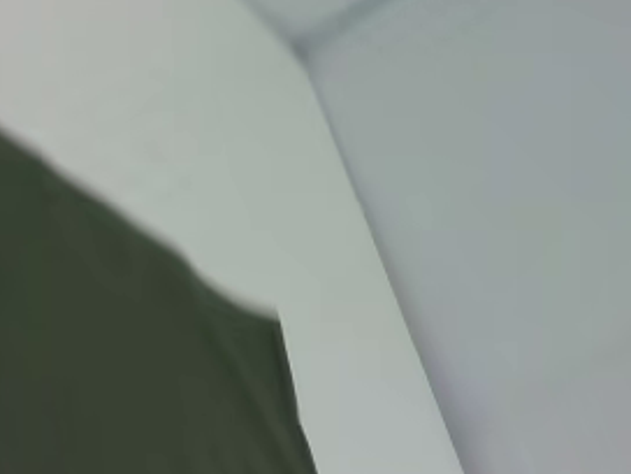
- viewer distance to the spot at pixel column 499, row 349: 104.7 cm.
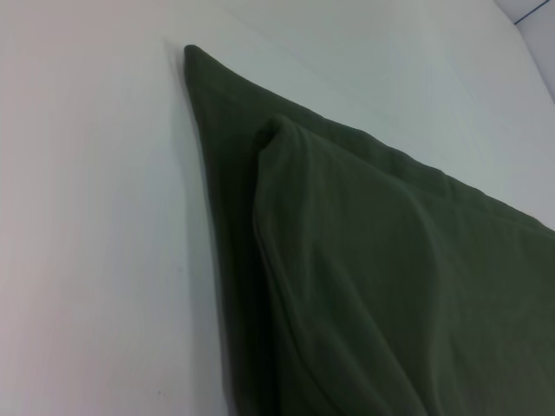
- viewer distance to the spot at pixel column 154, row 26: 25.9 cm.
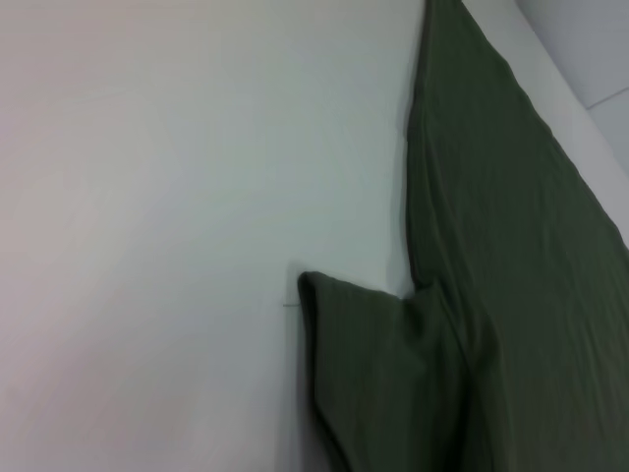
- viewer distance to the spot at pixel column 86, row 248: 17.1 cm.
